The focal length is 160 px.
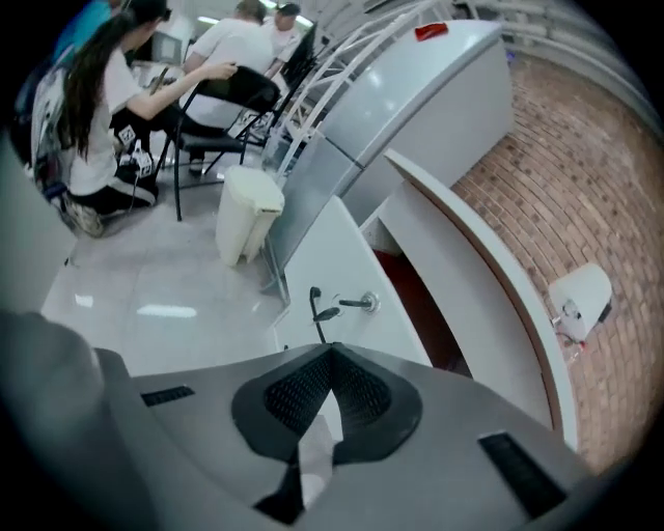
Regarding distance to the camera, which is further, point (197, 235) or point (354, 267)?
point (197, 235)

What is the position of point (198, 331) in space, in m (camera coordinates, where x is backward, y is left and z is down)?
(-0.471, 0.516, 0.251)

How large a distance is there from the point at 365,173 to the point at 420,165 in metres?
0.24

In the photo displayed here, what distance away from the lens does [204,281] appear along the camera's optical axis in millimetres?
590

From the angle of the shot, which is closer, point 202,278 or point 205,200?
point 202,278

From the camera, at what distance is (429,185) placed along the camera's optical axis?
14.6cm

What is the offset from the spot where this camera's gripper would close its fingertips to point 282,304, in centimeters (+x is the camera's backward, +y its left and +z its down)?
(-64.5, 24.1, 13.7)

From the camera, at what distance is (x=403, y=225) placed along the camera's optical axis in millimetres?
216

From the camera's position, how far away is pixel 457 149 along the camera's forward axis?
44.6 centimetres

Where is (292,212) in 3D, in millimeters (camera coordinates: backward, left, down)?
(-740, 199, -271)

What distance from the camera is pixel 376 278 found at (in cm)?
14.5

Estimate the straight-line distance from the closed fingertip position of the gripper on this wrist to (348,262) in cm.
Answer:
8.9

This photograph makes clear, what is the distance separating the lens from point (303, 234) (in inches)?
24.57

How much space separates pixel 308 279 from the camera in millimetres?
227

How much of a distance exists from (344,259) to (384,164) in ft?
1.54

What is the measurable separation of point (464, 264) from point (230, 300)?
2.552 feet

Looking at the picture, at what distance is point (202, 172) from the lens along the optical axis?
0.91 meters

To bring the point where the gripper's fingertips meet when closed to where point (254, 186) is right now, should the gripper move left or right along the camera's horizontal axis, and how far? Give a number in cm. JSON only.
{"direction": "left", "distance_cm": 30.1}

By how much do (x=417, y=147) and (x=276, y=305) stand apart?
2.894ft

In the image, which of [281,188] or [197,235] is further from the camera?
[281,188]

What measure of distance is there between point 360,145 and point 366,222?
335mm

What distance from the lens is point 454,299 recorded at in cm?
15.1

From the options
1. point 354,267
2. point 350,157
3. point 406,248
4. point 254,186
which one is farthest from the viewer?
point 254,186

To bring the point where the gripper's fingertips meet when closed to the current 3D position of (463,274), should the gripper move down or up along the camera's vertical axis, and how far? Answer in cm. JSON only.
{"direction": "up", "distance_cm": 4.4}

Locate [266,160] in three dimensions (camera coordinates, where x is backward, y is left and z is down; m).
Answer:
(-1.139, 0.569, -0.919)

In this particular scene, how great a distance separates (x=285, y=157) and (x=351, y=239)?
0.96 m

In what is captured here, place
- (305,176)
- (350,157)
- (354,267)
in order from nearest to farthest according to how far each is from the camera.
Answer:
(354,267)
(350,157)
(305,176)
